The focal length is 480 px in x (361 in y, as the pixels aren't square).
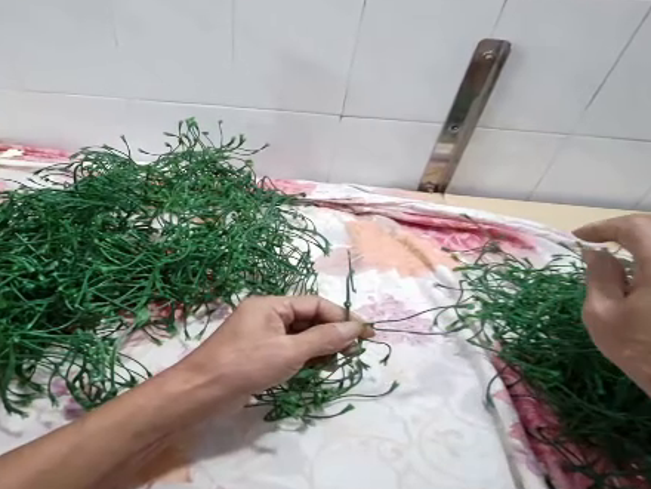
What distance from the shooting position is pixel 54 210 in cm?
41.7

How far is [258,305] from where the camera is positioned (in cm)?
31.9

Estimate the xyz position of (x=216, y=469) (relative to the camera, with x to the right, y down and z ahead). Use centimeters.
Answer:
(-7.6, 20.2, 32.2)

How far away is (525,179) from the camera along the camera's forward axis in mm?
709

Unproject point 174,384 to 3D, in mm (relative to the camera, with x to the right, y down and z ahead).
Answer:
(-88, 107, 269)

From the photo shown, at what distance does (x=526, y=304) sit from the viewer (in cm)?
48.8

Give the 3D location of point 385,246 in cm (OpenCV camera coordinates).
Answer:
(6.6, 0.2, 56.2)

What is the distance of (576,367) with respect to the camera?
16.31 inches

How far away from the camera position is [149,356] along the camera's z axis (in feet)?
1.31

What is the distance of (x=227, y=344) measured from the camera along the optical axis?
0.946ft

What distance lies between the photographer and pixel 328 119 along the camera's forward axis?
2.094 ft

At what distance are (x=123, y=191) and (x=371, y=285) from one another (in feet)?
0.92

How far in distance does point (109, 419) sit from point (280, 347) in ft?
0.35

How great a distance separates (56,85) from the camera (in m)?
0.60
